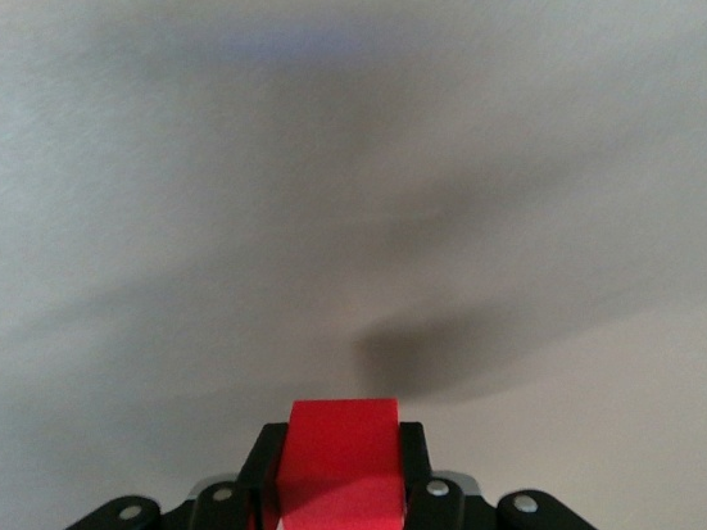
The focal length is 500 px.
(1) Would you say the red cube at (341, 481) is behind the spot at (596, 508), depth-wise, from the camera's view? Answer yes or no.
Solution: No.
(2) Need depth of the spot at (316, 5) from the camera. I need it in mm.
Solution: Its depth is about 131 mm.
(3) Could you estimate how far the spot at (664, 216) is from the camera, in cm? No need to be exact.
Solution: It's about 16 cm away.
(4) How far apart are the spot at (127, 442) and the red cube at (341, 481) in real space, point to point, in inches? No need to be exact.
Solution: Around 5 in.
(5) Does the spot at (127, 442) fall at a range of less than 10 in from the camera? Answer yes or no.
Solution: Yes.
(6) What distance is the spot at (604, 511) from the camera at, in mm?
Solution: It's 232 mm away.
